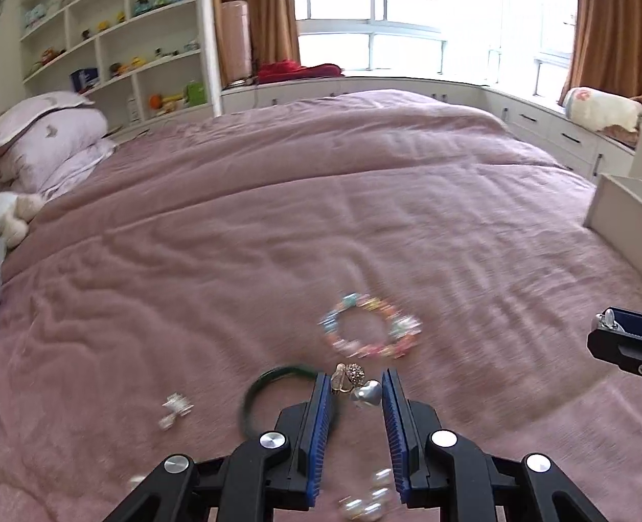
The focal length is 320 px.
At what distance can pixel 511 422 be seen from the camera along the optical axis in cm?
17.6

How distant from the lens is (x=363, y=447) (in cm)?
18.2

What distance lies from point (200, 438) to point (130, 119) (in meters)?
1.738

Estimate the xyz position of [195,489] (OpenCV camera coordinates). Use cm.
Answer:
(-3.4, 5.6, 5.9)

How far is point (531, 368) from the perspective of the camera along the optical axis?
20.8cm

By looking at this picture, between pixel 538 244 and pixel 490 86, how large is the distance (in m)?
2.189

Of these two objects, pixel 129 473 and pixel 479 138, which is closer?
pixel 129 473

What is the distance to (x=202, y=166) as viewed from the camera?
630mm

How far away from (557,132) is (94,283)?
2.015 m

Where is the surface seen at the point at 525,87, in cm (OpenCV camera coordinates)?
(166.8, -157.3, 197.5)

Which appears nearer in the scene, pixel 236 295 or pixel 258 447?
pixel 258 447

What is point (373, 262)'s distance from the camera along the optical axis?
33.6cm

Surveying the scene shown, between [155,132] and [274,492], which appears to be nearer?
[274,492]

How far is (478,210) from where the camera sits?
1.381ft

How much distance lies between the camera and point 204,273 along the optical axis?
1.208ft

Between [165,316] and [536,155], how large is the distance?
0.865m

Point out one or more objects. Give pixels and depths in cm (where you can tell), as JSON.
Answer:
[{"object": "pink bedspread", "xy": [297, 216], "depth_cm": 43.3}, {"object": "small silver flower earring", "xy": [176, 406], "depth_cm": 21.1}, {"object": "bangle", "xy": [256, 389]}, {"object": "heart earring", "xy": [366, 392], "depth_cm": 11.5}]

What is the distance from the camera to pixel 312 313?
0.284 metres
